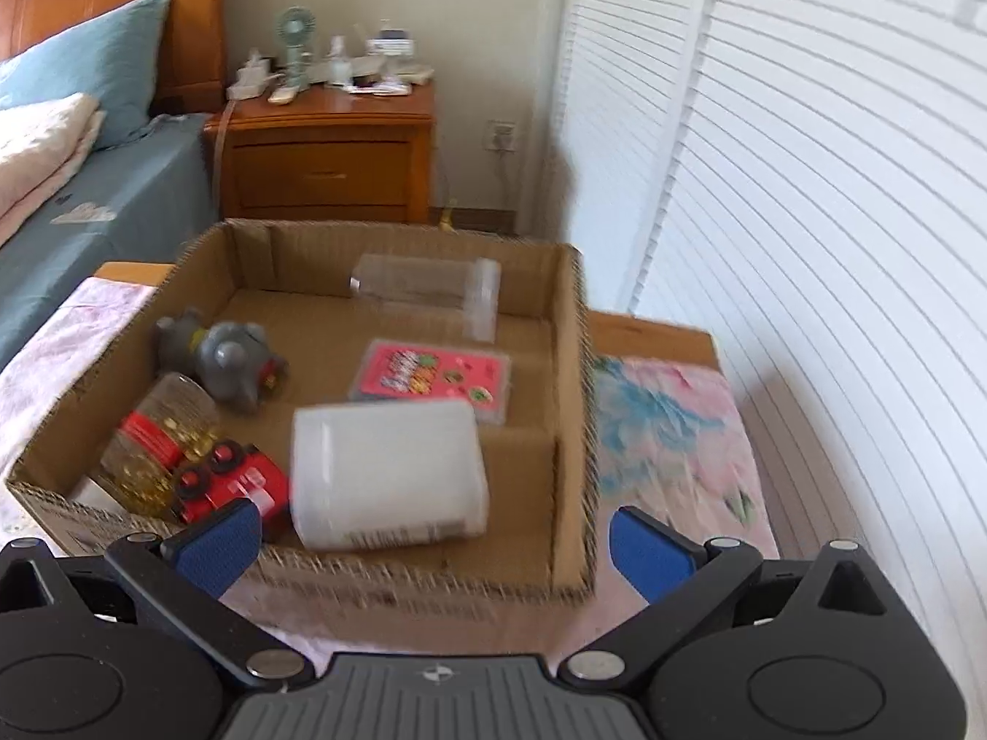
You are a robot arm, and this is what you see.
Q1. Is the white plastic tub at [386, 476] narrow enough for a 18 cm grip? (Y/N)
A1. Y

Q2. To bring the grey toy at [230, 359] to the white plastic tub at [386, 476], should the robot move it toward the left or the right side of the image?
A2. right

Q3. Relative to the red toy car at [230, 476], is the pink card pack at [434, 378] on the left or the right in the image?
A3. right

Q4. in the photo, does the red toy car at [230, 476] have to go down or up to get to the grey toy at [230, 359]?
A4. up

